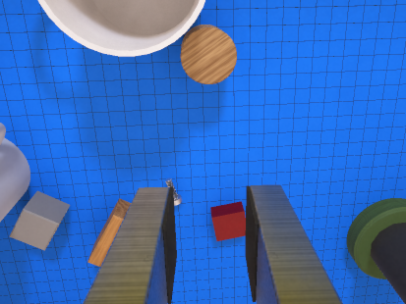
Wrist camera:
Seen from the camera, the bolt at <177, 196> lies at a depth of 13 inches.
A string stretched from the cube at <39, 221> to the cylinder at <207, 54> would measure 8 inches.
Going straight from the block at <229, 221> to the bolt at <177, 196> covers 2 inches.
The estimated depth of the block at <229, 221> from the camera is 13 inches.
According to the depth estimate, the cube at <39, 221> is 12 inches from the camera.
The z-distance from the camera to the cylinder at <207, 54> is 10 inches.
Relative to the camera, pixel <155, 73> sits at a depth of 11 inches.
